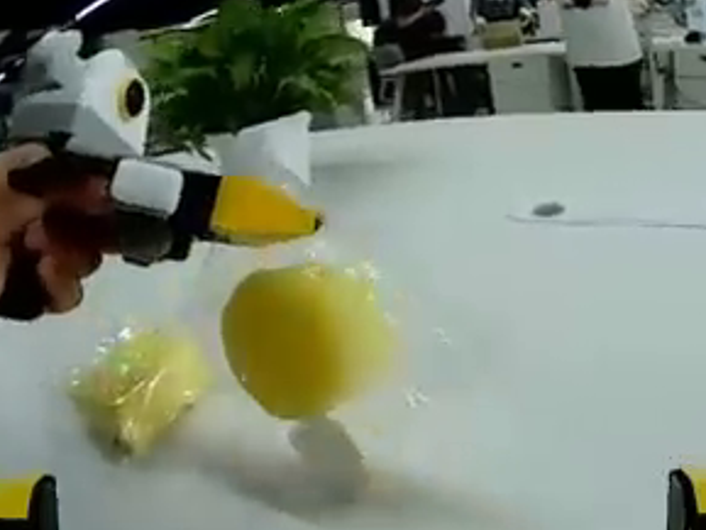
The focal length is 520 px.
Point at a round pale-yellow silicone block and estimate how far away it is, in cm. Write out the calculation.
Position in the image: (306, 330)
Endpoints: (277, 270), (336, 404)
Span in the image = √((336 - 277)² + (404 - 270)²) = 146 px
True span ≈ 6.9 cm
Distance = focal length · true span / span in the image = 520 · 6.9 / 146 = 24.6 cm
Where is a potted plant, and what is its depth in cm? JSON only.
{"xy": [238, 81], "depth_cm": 66.3}
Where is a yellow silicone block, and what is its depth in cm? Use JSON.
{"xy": [145, 384], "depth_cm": 32.3}
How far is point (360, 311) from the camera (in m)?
0.237
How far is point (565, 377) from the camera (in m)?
0.304
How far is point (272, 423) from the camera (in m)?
0.325
